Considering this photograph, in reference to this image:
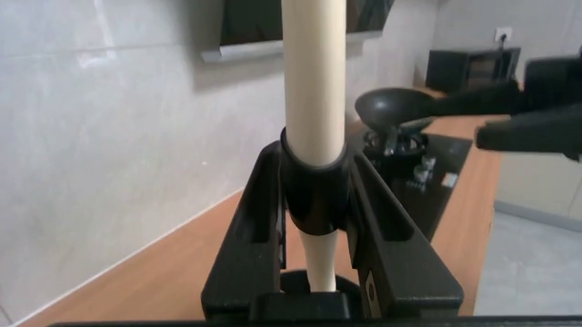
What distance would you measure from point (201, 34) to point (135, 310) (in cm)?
48.4

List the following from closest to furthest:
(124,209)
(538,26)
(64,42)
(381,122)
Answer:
1. (64,42)
2. (124,209)
3. (381,122)
4. (538,26)

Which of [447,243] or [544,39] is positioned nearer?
[447,243]

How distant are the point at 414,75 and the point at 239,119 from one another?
1.30m

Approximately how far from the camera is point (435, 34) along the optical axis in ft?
5.47

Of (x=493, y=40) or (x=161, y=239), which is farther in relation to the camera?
(x=493, y=40)

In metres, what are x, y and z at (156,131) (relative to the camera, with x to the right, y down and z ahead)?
(-0.238, -0.062, 0.530)

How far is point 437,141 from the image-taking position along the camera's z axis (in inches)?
40.24

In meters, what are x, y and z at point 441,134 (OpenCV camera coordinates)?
(0.557, -0.113, 1.075)

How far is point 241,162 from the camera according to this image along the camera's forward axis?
2.441 feet

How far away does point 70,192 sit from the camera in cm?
44.0

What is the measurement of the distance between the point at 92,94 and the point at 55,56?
2.47 inches

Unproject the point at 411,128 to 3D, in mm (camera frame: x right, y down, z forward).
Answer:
(396, -121, 953)

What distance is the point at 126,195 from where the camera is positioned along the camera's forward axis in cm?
51.4

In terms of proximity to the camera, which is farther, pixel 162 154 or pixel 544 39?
pixel 544 39

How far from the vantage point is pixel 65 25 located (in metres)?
0.39

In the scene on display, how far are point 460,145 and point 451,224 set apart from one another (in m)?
0.49

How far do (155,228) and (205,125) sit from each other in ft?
0.75

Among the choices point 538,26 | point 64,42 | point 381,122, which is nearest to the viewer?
point 64,42

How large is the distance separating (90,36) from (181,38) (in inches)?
5.92

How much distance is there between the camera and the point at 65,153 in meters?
0.42

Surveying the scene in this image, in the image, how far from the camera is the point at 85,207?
18.26 inches

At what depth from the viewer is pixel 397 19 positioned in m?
1.27
